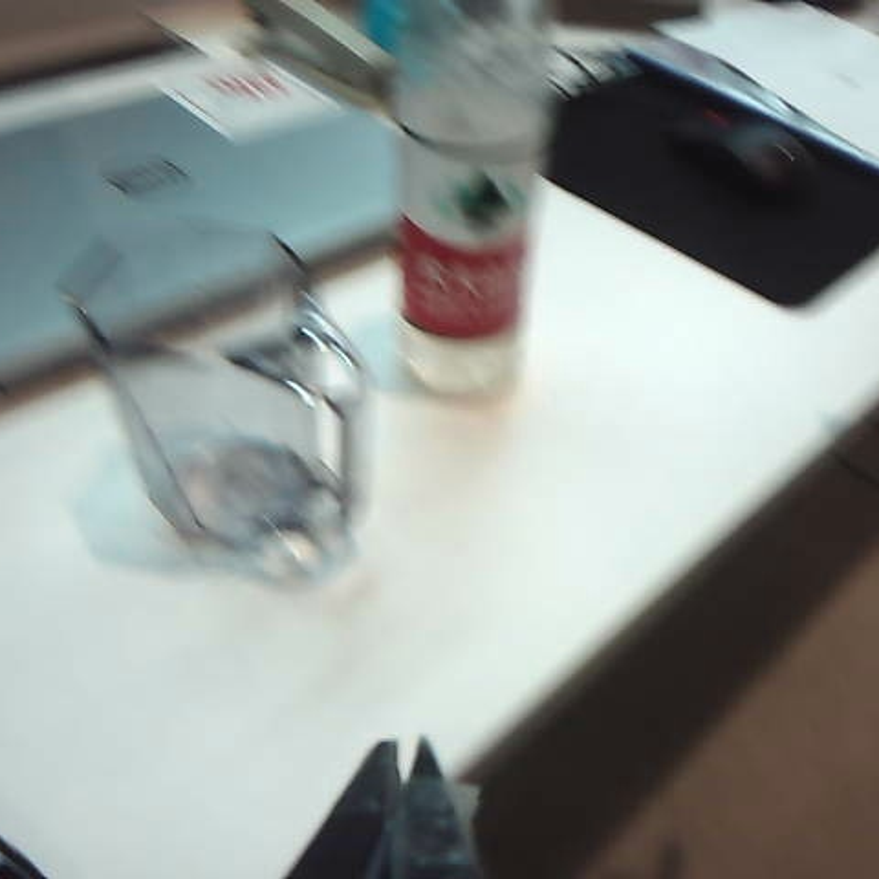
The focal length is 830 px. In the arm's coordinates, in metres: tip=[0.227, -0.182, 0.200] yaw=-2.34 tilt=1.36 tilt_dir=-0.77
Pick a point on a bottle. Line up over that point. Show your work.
Bottle: at (471, 81)
Spot straight below the gripper: below the picture
Error right in the picture ≈ 0.001 m
Error up in the picture ≈ 0.268 m
Picture right, in the arm's axes = (cos(yaw), sin(yaw)) = (cos(-2.34), sin(-2.34)) = (-0.696, -0.718)
Picture up, in the arm's axes = (-sin(yaw), cos(yaw)) = (0.718, -0.696)
Move = error right × picture right + error up × picture up = 0.001 × (-0.696, -0.718) + 0.268 × (0.718, -0.696) = (0.192, -0.187) m
Goal = tip + move = (0.227, -0.182) + (0.192, -0.187) = (0.419, -0.369) m
Length of the move = √(0.192² + (-0.187)²) = 0.268 m
Lined up already (within 0.02 m)? 0.268 ≥ 0.02, so no
